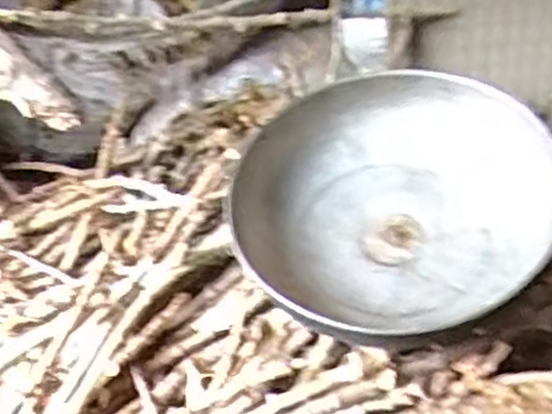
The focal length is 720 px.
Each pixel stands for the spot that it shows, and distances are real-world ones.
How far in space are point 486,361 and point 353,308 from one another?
137 mm

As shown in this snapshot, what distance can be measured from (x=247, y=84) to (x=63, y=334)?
1.627 feet

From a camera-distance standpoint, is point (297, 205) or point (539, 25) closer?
point (297, 205)

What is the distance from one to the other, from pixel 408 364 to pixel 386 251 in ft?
0.425

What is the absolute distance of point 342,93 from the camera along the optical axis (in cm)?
83.2

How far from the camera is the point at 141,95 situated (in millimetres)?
1128

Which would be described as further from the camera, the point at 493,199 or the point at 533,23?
the point at 533,23

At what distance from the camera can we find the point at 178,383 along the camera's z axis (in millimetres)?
753

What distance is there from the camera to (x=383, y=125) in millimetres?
838

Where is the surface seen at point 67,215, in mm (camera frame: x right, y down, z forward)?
(-273, 12, 957)

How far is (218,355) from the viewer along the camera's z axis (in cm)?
76.4

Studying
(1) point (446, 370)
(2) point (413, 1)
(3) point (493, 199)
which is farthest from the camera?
(2) point (413, 1)

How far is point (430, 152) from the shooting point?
81.6cm

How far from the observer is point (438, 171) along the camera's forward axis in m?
0.818

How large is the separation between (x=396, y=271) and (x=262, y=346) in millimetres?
159

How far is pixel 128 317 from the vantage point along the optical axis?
2.477 feet

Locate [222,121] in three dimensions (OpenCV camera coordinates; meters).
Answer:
(-0.080, -0.130, 1.102)

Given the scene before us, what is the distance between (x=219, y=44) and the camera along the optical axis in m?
1.048

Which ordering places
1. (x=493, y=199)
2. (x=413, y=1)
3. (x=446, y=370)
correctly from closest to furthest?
(x=446, y=370), (x=493, y=199), (x=413, y=1)

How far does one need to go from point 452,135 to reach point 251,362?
33.3 centimetres

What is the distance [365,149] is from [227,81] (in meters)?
0.364

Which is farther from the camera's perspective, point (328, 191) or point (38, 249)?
point (38, 249)

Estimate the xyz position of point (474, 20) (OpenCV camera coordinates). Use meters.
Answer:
(0.269, -0.252, 0.980)
